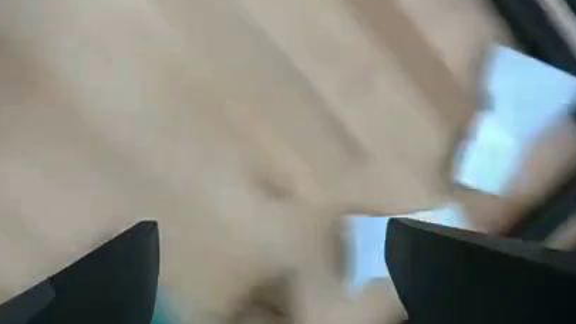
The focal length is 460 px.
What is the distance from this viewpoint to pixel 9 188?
309 millimetres

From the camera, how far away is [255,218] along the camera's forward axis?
1.150 feet

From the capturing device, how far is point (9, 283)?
320mm

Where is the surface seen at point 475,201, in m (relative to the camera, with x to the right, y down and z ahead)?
(0.146, 0.031, 0.386)

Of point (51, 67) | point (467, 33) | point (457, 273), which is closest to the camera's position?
point (457, 273)

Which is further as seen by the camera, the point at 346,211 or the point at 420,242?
the point at 346,211

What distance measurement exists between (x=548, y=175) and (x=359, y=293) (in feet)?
0.583

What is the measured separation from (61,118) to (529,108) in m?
0.347

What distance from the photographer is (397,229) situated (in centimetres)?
10.5

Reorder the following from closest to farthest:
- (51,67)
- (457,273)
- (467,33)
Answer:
(457,273)
(51,67)
(467,33)

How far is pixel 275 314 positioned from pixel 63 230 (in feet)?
0.560

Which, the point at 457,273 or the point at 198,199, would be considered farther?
the point at 198,199

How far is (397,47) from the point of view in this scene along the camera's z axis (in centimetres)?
35.3

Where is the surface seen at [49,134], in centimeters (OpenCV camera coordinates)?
(-17.1, -2.0, 30.9)

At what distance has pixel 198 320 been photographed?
0.354 meters

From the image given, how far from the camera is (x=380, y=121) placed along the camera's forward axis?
14.13 inches

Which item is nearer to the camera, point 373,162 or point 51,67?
point 51,67

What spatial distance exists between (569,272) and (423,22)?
12.54 inches

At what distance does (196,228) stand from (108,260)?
10.70 inches

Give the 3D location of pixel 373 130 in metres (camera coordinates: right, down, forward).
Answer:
(0.063, -0.024, 0.359)

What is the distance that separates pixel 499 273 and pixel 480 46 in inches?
12.91

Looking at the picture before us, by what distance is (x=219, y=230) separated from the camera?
1.136ft

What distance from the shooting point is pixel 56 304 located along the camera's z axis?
0.196 feet
